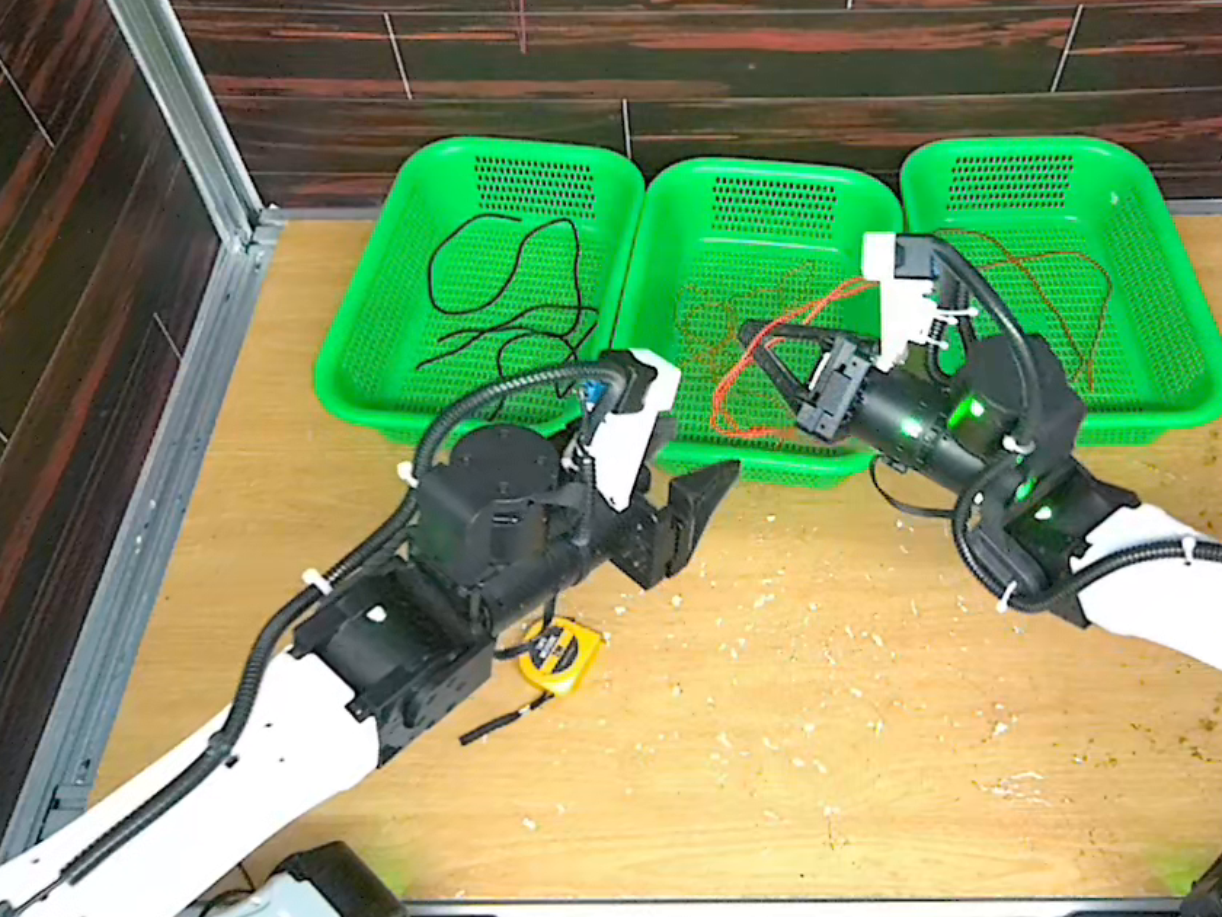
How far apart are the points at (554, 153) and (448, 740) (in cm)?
60.5
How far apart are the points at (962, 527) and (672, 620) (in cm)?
35.6
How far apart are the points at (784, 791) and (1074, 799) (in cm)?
22.5
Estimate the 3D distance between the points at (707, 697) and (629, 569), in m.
0.27
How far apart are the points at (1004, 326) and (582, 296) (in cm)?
66.2
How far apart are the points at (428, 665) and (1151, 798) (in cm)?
60.5
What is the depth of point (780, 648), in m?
0.91
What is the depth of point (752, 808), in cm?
83.1
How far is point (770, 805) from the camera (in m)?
0.83
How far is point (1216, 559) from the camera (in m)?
0.56
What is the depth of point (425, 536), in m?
0.55
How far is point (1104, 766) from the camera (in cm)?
85.0
